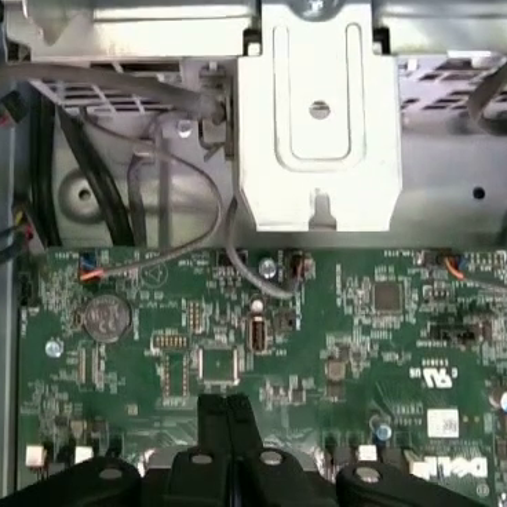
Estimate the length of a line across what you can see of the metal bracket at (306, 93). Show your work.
Actual span: about 4.8 cm
Edges: (237, 96), (397, 91)
Span in the image = sqrt((397 - 237)^2 + (96 - 91)^2) = 160 px
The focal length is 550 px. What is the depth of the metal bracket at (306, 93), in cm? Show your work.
Depth = focal length * actual span / span in the image = 550 * 4.8 / 160 = 16.5 cm
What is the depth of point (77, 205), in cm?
26.0
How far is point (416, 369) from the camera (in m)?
0.23
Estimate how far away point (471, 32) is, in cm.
16.4
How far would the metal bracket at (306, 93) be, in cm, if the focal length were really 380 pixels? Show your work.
Depth = focal length * actual span / span in the image = 380 * 4.8 / 160 = 11.4 cm
